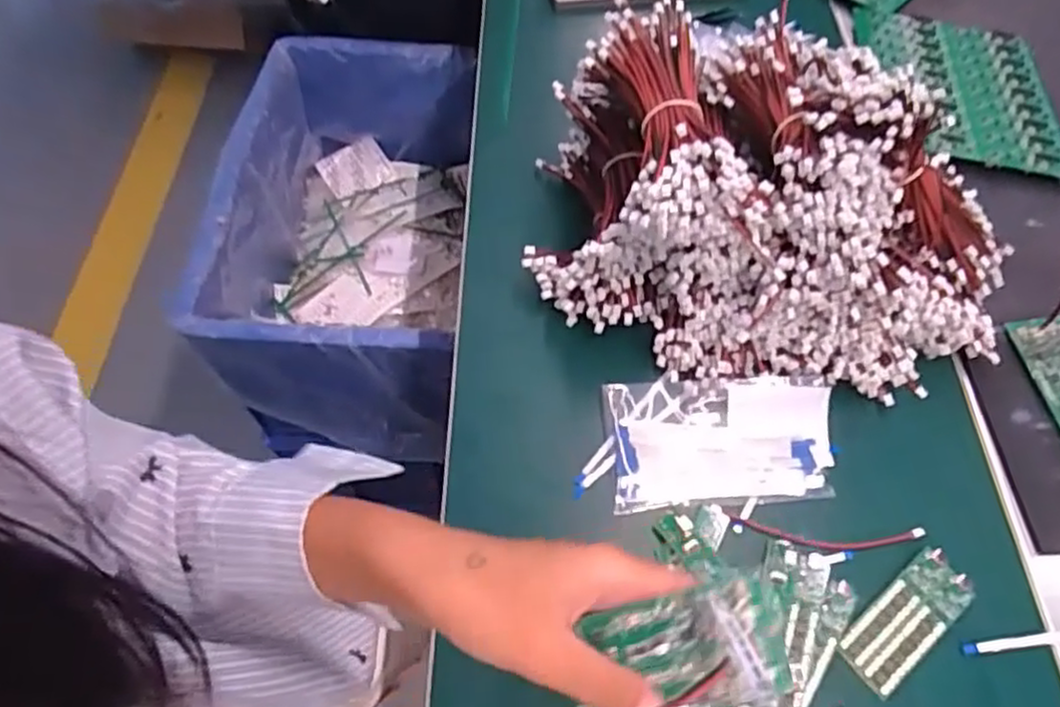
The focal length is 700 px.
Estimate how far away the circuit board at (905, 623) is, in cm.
39.7
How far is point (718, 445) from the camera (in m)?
0.436
